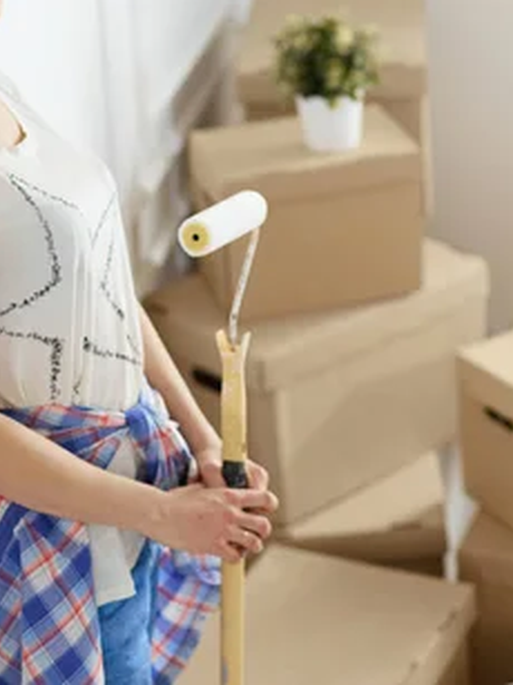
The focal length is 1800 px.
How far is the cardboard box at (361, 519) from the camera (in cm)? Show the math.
Endpoints: (284, 541), (440, 459)
Physical size ~ 26.4 cm
Size in the image = sqrt((440 - 284)**2 + (541 - 459)**2) = 176 px
Distance = focal length * physical size / size in the image = 1800 * 26.4 / 176 = 270.0 cm
